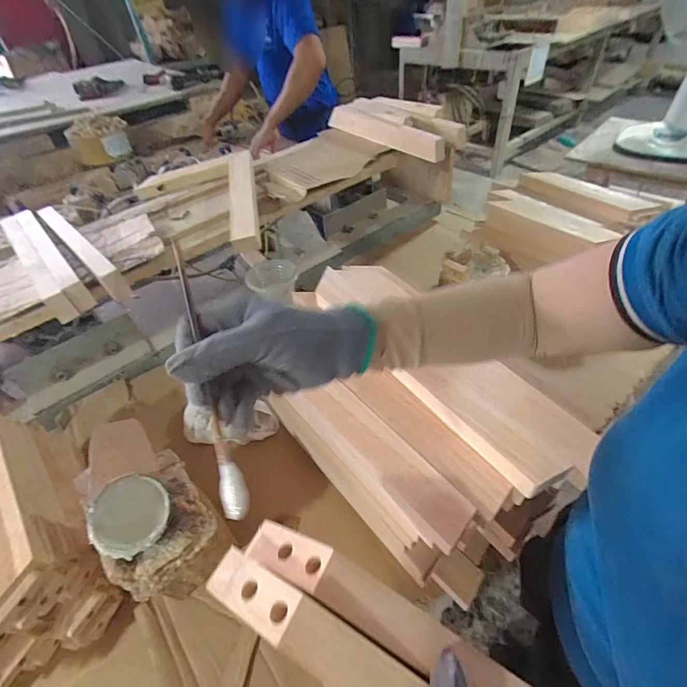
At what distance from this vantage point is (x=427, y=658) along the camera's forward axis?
23.6 centimetres

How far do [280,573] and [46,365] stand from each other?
80.9 cm

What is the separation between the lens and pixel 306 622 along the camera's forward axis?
22.2 cm

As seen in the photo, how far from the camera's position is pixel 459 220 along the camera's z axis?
1.244 metres

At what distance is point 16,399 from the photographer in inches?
30.89

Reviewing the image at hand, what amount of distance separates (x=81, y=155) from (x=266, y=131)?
83.4 cm

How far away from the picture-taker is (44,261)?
66.2cm

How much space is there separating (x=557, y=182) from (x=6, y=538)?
125.1cm

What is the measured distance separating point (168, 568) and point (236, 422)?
1.081ft

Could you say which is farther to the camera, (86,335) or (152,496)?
(86,335)

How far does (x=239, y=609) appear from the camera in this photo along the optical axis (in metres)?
0.236

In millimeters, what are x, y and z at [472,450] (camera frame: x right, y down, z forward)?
(142, 117, 414)

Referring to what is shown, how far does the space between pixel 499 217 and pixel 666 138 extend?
4.856ft

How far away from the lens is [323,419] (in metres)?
0.465

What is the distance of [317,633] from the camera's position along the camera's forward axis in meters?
0.222

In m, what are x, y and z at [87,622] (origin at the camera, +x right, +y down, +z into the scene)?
(-0.330, 0.360, 0.487)

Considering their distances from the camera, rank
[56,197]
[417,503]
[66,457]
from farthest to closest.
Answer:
1. [56,197]
2. [66,457]
3. [417,503]

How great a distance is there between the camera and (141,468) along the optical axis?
1.591 feet

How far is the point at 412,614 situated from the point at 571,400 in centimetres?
62.9

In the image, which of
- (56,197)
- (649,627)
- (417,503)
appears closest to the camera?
(649,627)

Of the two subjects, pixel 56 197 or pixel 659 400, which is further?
pixel 56 197

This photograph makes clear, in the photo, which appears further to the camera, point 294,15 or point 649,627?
point 294,15

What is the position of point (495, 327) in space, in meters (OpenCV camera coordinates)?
(0.132, -0.014, 0.329)
